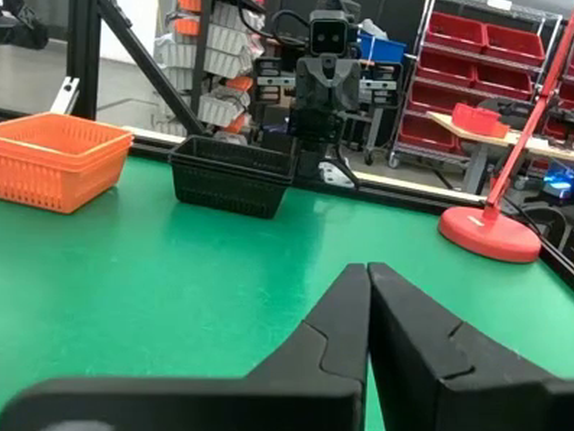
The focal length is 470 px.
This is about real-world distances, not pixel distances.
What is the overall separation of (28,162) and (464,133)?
83.98 inches

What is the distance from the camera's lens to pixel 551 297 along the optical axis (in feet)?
1.717

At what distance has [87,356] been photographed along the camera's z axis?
1.041 ft

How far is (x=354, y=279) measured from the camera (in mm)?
94

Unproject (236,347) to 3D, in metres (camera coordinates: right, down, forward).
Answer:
(-0.036, 0.097, 0.351)

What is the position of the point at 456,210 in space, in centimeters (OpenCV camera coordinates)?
(25.3, -0.7, 68.5)

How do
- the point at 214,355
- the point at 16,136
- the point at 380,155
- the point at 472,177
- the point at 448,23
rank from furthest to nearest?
the point at 380,155
the point at 448,23
the point at 472,177
the point at 16,136
the point at 214,355

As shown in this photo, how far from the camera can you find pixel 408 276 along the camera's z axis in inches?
20.05

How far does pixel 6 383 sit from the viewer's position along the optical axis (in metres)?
0.286

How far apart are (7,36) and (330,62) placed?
0.552m

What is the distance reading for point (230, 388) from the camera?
0.118 feet

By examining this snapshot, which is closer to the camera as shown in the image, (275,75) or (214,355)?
(214,355)

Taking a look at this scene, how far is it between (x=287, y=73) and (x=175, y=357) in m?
0.373

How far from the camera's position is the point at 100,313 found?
0.361 m

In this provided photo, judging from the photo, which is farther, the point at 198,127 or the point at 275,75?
the point at 198,127

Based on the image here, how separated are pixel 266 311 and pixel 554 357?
10.27 inches

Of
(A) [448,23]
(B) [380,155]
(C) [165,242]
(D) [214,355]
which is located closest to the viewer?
(D) [214,355]

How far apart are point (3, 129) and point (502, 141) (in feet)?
7.167

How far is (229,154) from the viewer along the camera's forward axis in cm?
65.8

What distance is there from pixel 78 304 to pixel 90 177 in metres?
0.192

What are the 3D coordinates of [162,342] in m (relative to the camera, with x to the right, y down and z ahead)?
(-0.088, 0.090, 0.343)

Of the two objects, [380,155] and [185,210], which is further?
[380,155]

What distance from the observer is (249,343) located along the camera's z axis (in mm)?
358
